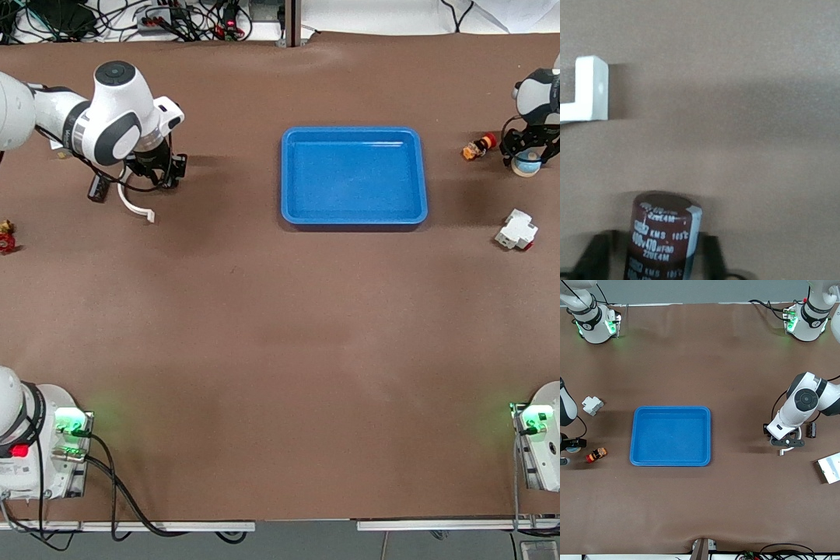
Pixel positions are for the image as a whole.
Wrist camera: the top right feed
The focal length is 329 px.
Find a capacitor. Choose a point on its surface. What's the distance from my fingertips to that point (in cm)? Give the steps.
Where the fingertips would meet: at (654, 264), depth ~ 16.4 cm
Capacitor: at (661, 251), depth ~ 13.0 cm
Forward = object depth - fingertip depth = 13.0 - 16.4 = -3.4 cm
Right of the fingertips ~ 0.5 cm
Down from the fingertips ~ -1.8 cm
Straight-line distance = sqrt(forward**2 + right**2 + down**2) = sqrt((-3.4)**2 + 0.5**2 + (-1.8)**2) = 3.9 cm
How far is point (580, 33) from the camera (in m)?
0.147
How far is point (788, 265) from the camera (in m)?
0.161
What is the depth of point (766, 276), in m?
0.162
